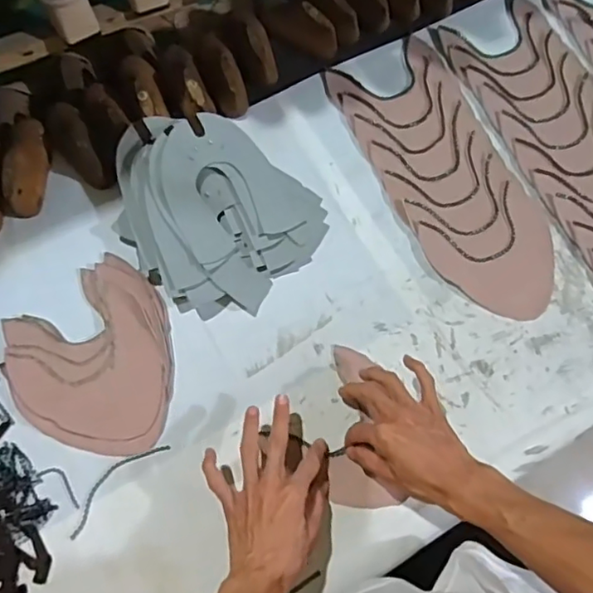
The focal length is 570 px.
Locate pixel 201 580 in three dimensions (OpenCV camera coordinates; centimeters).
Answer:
(-9.8, 29.5, 60.6)

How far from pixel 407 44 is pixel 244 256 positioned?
15.83 inches

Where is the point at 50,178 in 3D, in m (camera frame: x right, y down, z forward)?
(-0.320, -0.154, 0.756)

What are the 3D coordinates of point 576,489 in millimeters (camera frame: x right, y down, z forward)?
(749, 515, 1517)

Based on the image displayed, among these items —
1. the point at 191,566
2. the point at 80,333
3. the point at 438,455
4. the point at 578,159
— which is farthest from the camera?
the point at 578,159

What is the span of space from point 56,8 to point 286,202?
33.1cm

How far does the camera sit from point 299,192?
69.3 cm

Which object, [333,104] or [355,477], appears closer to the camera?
[355,477]

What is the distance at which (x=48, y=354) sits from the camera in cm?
67.3

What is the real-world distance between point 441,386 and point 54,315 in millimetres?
467

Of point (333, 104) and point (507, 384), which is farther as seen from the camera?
point (333, 104)

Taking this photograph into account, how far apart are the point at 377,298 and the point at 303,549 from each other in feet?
0.988

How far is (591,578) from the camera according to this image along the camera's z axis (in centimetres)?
40.4

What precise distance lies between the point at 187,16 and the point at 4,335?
62.6 cm

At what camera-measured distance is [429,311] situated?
0.694m

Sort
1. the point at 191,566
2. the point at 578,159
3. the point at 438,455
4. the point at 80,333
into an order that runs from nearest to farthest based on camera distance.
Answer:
1. the point at 438,455
2. the point at 191,566
3. the point at 80,333
4. the point at 578,159

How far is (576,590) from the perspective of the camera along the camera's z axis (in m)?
0.414

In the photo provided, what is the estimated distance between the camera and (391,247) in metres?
0.724

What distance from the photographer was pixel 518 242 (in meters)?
0.714

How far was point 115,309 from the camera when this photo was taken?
687mm

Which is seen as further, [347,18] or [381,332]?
[347,18]

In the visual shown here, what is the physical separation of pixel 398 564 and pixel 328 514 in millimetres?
86

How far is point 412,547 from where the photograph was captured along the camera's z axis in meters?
0.607
